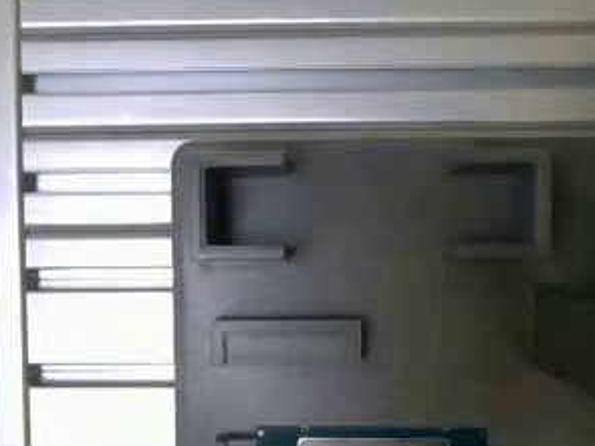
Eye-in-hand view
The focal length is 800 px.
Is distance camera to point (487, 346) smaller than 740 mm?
Yes
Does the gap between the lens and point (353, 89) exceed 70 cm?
No
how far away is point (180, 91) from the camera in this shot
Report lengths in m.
0.325 m
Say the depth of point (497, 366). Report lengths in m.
0.310 m
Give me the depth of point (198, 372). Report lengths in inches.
12.3 in
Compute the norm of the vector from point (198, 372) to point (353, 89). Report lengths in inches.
5.1 in
